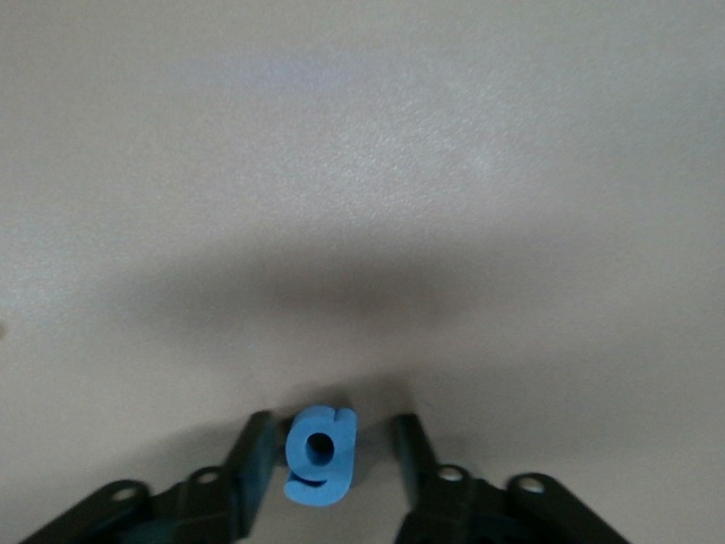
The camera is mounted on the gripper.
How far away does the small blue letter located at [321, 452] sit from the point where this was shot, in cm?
About 15.0cm

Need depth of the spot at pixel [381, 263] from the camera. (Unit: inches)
About 5.7in

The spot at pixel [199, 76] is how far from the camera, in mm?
About 140mm

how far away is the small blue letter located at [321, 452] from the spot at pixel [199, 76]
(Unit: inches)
About 5.1in

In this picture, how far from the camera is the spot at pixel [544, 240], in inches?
About 5.7in

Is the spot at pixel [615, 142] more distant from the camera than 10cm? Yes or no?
Yes

